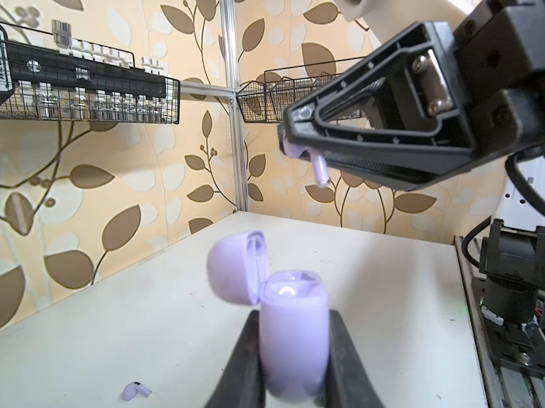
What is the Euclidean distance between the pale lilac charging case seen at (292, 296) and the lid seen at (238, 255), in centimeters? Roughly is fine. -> My estimate is 2 centimeters.
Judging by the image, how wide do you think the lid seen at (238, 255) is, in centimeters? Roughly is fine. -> About 2 centimeters across.
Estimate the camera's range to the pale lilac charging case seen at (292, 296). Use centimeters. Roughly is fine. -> Roughly 7 centimeters.
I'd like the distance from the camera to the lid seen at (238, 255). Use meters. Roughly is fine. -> I'd estimate 0.08 meters.
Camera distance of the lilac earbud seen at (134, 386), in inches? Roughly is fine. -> I'd say 12 inches.
